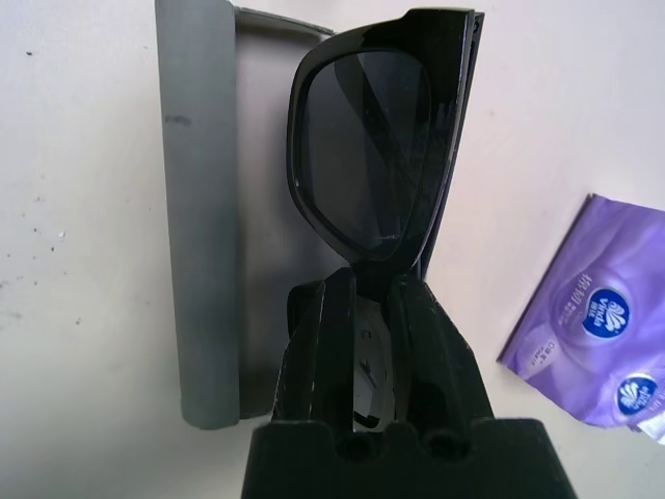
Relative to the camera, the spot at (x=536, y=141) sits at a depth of 22 cm.
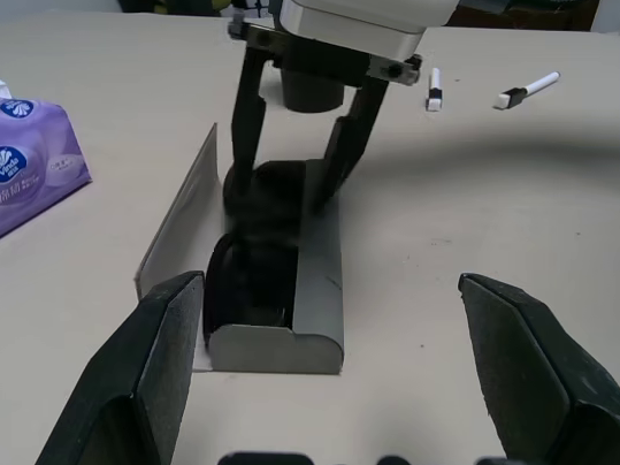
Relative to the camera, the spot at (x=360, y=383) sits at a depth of 19 cm.
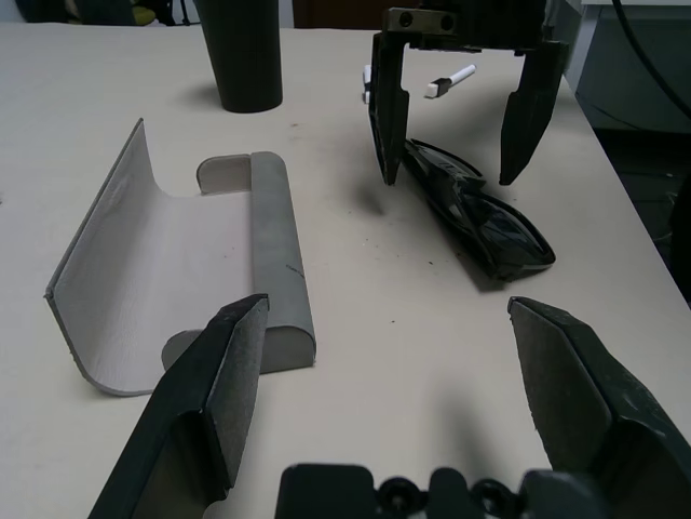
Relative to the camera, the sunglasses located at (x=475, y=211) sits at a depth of 22 cm.
